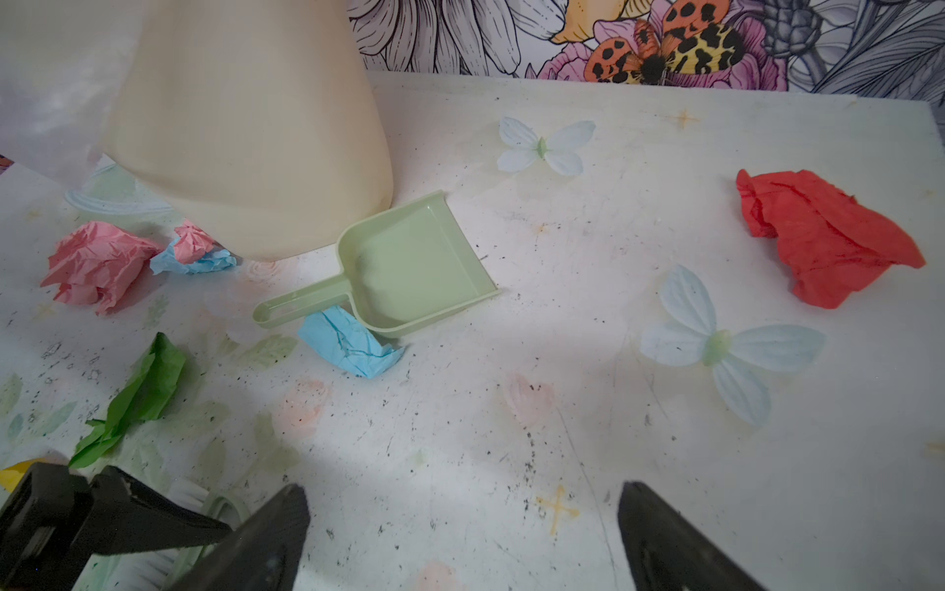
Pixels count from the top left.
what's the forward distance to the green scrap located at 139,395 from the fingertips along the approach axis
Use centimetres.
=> 15.8 cm
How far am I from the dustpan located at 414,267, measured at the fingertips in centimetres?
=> 23.3 cm
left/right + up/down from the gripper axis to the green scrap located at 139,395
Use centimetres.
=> left: 26.8 cm, down: 9.3 cm
